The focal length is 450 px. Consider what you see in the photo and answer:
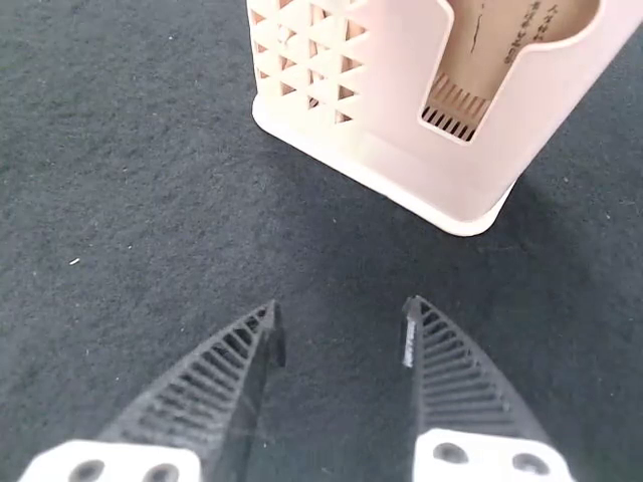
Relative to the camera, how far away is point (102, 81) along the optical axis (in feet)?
0.773

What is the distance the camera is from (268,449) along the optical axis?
0.174 m

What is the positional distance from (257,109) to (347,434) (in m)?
0.164

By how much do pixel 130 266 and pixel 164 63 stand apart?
117 mm

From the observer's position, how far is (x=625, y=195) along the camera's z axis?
0.239 metres

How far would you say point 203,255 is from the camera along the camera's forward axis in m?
0.205

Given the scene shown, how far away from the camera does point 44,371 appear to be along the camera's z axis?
0.177 m

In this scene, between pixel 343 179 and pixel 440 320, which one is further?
pixel 343 179

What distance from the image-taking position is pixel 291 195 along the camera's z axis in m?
0.222

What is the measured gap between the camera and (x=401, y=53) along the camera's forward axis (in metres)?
0.163

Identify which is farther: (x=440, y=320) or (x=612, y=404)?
(x=612, y=404)

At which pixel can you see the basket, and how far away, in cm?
(402, 100), 18.2 cm

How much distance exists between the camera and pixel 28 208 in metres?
0.203

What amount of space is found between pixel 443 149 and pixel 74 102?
0.600 feet

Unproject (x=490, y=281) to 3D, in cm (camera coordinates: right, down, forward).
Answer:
(7.4, 1.9, 21.2)

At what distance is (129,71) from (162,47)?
24 millimetres

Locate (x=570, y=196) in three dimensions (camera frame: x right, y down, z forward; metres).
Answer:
(0.123, -0.023, 0.236)
